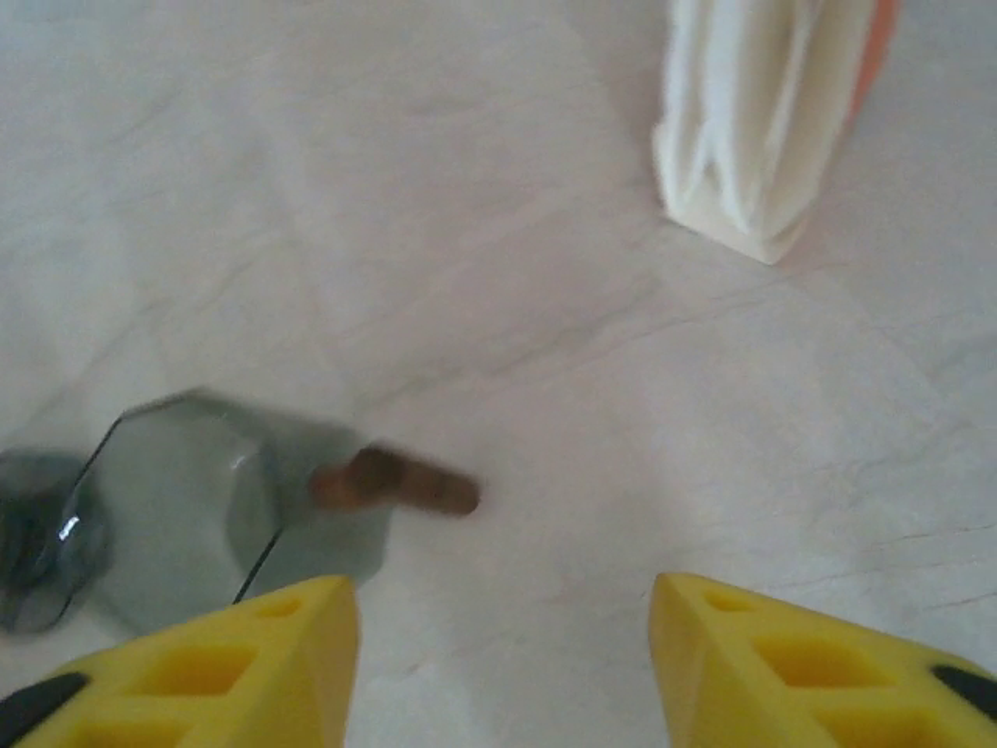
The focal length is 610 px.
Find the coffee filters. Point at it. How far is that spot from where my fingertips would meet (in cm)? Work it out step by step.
Where the fingertips would meet: pixel (501, 607), depth: about 9.3 cm
Coffee filters: pixel (764, 125), depth: about 23.3 cm
Ahead = object depth - fingertip depth = 23.3 - 9.3 = 14.0 cm
Right of the fingertips: about 10.3 cm
Down from the fingertips: about -13.1 cm
Total distance = sqrt(ahead^2 + right^2 + down^2) = sqrt(14.0^2 + 10.3^2 + (-13.1)^2) = 21.8 cm
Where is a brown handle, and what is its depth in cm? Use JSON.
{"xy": [418, 482], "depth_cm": 20.7}
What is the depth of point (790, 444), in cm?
25.7
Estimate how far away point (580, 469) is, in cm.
27.3
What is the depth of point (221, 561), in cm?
20.6
